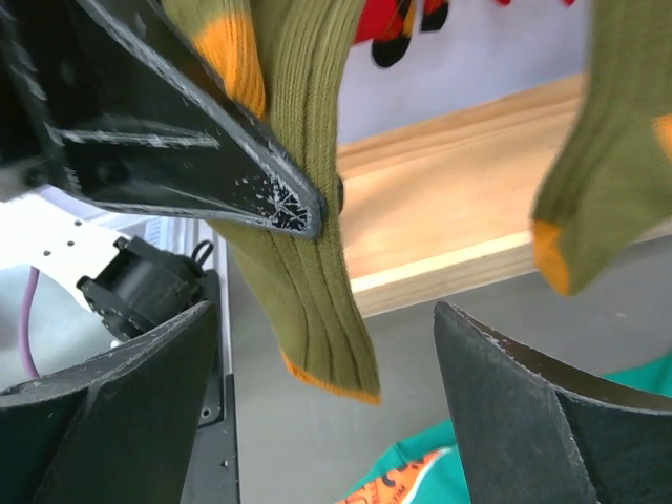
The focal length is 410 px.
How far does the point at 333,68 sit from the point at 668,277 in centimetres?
42.2

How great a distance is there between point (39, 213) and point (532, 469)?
0.42 metres

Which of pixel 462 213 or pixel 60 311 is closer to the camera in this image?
pixel 462 213

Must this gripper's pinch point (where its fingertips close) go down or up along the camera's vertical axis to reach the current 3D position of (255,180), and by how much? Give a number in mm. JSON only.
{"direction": "up", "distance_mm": 41}

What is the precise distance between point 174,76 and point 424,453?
32.3cm

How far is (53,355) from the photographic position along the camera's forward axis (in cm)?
51.3

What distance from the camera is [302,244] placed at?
12.6 centimetres

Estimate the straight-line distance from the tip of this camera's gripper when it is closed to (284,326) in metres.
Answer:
0.02

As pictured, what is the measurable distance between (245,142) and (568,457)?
97 mm

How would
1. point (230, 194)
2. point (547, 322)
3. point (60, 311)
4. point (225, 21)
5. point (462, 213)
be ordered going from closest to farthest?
point (225, 21) < point (230, 194) < point (547, 322) < point (462, 213) < point (60, 311)

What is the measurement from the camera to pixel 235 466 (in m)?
0.37

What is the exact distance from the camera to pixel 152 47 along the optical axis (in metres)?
0.10

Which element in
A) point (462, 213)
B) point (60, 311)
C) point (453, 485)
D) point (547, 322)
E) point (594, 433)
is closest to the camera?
point (594, 433)

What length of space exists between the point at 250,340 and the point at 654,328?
1.273ft

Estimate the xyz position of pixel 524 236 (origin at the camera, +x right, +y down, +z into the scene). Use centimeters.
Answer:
(17.8, -1.8, 38.7)

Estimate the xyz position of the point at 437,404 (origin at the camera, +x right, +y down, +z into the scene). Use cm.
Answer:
(9.0, 13.2, 36.2)

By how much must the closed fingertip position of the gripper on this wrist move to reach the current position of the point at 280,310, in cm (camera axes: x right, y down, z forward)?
(-1.7, 0.0, 0.4)

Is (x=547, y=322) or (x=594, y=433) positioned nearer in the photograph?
(x=594, y=433)

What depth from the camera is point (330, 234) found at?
12.2 cm

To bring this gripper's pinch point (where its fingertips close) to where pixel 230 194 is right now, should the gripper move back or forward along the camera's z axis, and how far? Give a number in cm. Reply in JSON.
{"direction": "back", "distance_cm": 2.8}

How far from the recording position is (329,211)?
11.9cm

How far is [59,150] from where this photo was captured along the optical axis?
12.0 cm

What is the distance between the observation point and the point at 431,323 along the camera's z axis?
0.41m

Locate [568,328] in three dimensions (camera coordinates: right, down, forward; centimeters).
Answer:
(21.4, 6.7, 37.6)

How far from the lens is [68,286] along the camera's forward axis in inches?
13.65

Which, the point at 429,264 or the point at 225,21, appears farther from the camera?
the point at 429,264
